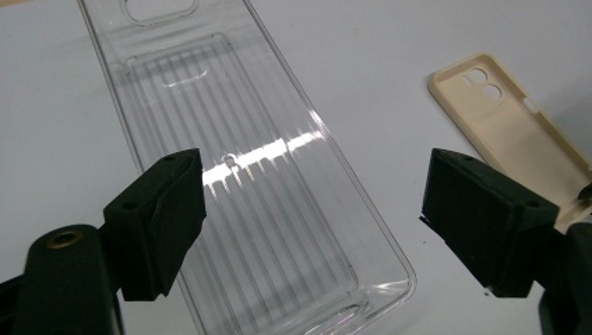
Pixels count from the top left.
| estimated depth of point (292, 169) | 239 millimeters. |
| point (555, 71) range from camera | 318 millimeters. |
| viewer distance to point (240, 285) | 202 millimeters. |
